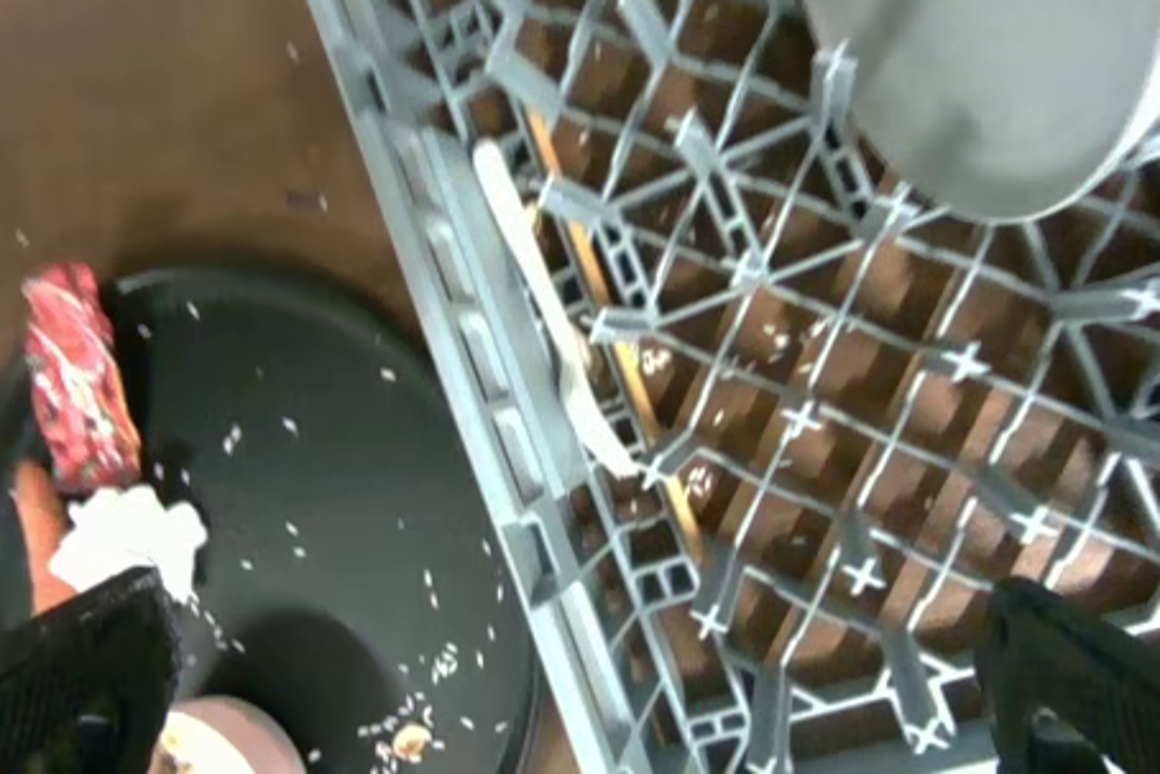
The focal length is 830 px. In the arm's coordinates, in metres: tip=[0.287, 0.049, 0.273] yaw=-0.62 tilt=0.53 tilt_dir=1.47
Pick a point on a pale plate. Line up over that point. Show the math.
Pale plate: at (1010, 8)
Going straight down, the gripper lands at: (746, 405)
Offset right in the picture ≈ 0.087 m
Offset up in the picture ≈ 0.132 m
Picture right, in the arm's axes = (cos(yaw), sin(yaw)) = (cos(-0.62), sin(-0.62)) = (0.814, -0.581)
Picture up, in the arm's axes = (-sin(yaw), cos(yaw)) = (0.581, 0.814)
Move = offset right · picture right + offset up · picture up = 0.087 · (0.814, -0.581) + 0.132 · (0.581, 0.814) = (0.148, 0.057) m
Target = tip + move = (0.287, 0.049) + (0.148, 0.057) = (0.435, 0.106) m
Distance to move = √(0.148² + 0.057²) = 0.159 m
Lined up to begin with (within 0.02 m)? 0.159 ≥ 0.02, so no
